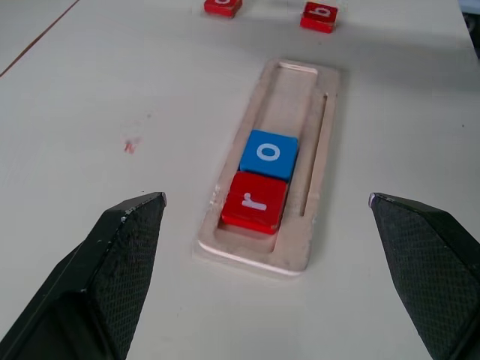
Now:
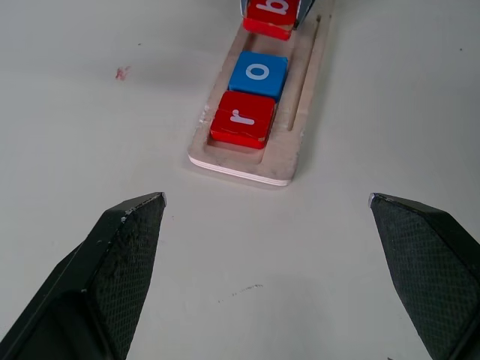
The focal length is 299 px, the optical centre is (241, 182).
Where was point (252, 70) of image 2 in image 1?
[263, 151]
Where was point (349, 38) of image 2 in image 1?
[355, 118]
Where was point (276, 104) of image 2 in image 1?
[287, 187]
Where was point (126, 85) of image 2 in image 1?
[134, 159]
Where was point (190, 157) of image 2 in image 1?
[200, 243]
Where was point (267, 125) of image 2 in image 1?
[279, 211]
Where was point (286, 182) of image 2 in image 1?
[299, 273]
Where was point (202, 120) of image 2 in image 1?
[212, 201]
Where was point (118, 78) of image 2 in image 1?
[126, 151]
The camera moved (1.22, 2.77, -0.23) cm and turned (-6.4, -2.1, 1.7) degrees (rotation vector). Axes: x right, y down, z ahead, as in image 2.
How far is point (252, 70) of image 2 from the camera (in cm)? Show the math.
Same point in image 1: (263, 151)
Lens distortion: small
Without the rotation = (263, 151) rotated by (6.4, 2.1, -1.7) degrees = (273, 116)
Parallax in y = 116 − 70 = 46 px
Pixels from centre = 116 − 182 = -66 px
Depth = (focal length × move down − pixels from centre × move ahead) ÷ parallax = (299 × 2.77 − (-66) × (-0.23)) ÷ 46 = (828.23 − 15.18) ÷ 46 = 813.05 ÷ 46 = 17.7 cm
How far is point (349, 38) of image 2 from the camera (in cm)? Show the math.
Same point in image 1: (355, 118)
Lens distortion: small
Without the rotation = (355, 118) rotated by (6.4, 2.1, -1.7) degrees = (369, 77)
Parallax in y = 77 − 38 = 39 px
Pixels from centre = 77 − 182 = -105 px
Depth = (focal length × move down − pixels from centre × move ahead) ÷ parallax = (299 × 2.77 − (-105) × (-0.23)) ÷ 39 = (828.23 − 24.15) ÷ 39 = 804.08 ÷ 39 = 20.6 cm
